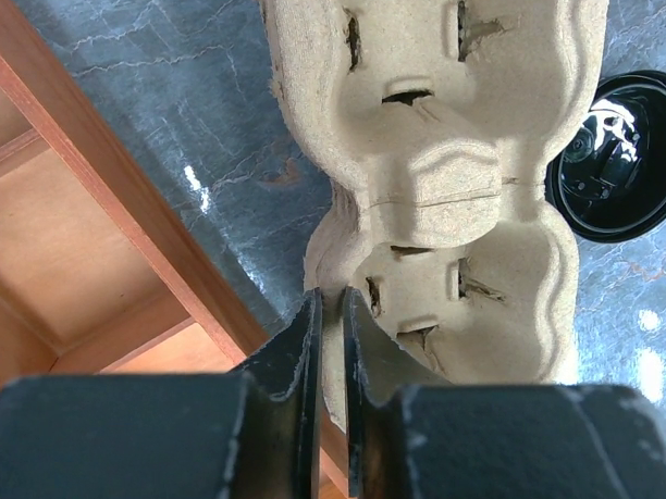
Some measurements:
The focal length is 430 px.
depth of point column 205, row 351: 9 in
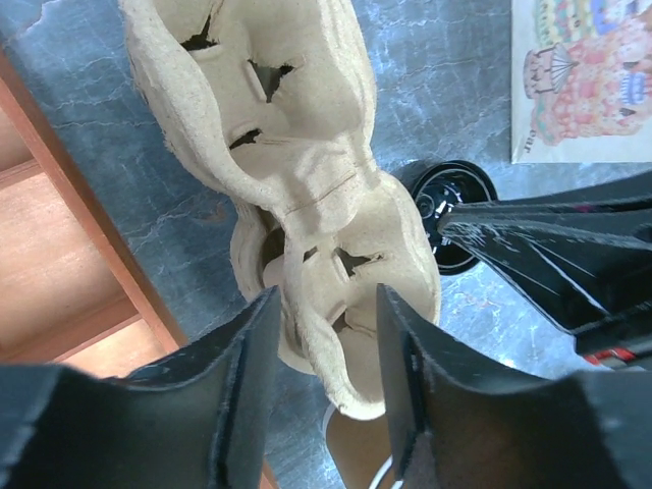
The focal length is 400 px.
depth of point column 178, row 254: 10 in
